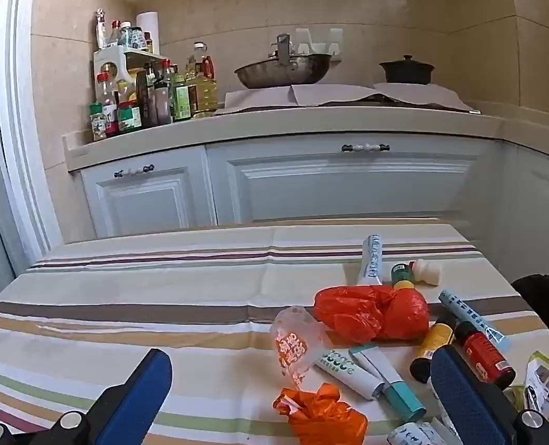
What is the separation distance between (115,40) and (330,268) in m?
1.03

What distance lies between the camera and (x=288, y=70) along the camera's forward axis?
87.1cm

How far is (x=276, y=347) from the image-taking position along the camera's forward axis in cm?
20.4

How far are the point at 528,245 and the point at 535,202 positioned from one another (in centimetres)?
11.7

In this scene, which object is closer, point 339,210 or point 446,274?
point 446,274

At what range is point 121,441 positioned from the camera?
2.49 inches

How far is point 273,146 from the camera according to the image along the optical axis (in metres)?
0.77

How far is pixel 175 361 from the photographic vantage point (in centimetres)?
25.1

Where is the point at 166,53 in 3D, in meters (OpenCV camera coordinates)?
(-0.469, -0.735, 1.186)

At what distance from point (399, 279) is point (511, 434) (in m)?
0.27

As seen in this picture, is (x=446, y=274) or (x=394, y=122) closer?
(x=446, y=274)

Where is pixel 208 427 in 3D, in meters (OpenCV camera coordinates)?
(-0.049, 0.140, 0.186)

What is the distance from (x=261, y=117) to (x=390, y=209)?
409 mm

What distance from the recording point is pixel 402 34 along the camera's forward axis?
43.58 inches

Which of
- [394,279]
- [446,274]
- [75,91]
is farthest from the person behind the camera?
[75,91]

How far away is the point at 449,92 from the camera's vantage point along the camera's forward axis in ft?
2.72

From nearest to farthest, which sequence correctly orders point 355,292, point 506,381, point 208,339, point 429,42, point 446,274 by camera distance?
point 506,381 < point 355,292 < point 208,339 < point 446,274 < point 429,42

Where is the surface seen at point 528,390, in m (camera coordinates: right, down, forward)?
(0.168, 0.106, 0.139)

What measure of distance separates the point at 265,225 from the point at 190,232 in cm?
13.1

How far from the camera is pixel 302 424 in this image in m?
0.16

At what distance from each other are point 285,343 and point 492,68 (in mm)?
1155

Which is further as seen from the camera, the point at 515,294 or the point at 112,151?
the point at 112,151

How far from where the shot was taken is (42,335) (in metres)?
0.29
